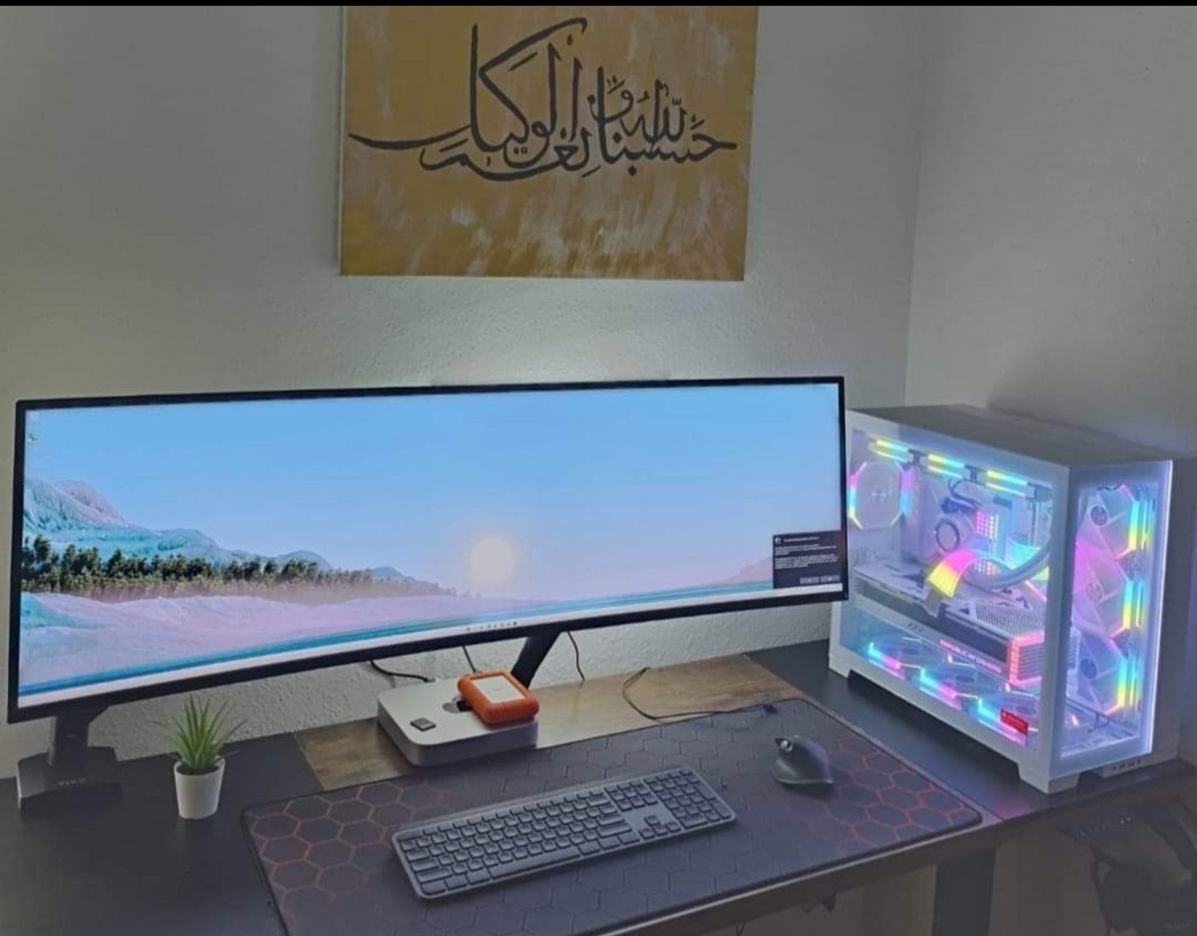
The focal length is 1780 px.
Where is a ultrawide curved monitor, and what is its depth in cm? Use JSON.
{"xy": [404, 522], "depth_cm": 245.5}
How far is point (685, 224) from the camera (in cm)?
277.2
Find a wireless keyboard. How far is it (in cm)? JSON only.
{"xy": [554, 831], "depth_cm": 226.4}
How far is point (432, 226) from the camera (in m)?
2.56
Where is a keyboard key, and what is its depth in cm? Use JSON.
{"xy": [537, 862], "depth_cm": 220.5}
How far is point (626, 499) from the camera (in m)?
2.60
